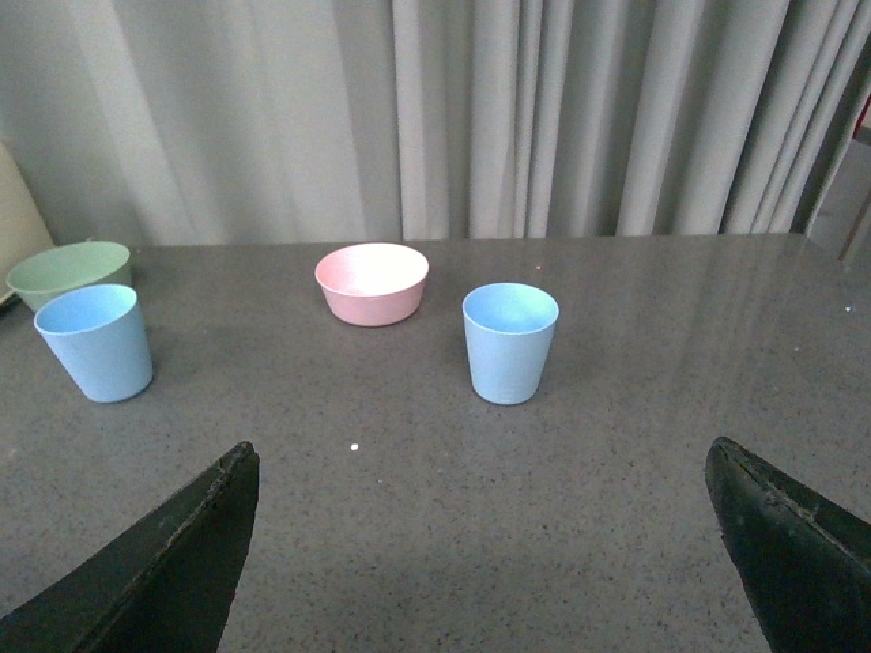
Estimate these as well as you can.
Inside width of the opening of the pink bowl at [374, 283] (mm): 116 millimetres
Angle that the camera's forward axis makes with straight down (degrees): 57°
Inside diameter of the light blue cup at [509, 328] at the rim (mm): 72 millimetres
